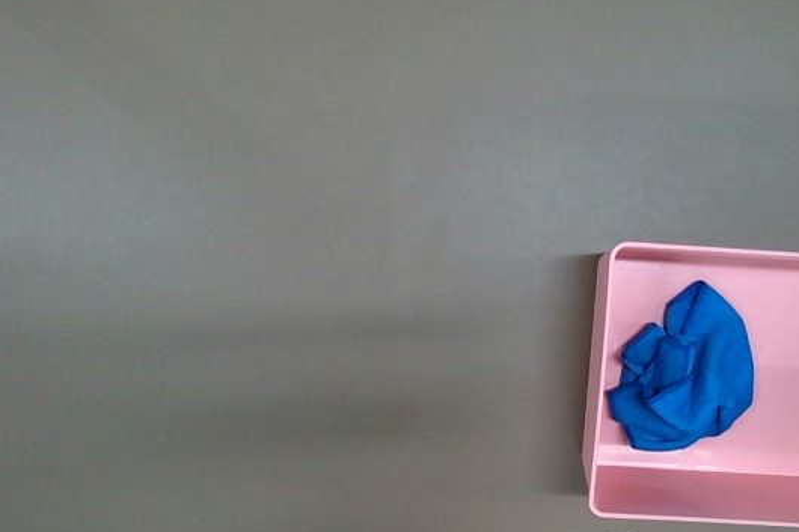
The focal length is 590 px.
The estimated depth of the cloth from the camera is 56.2 cm.
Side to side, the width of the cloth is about 16.2 cm.
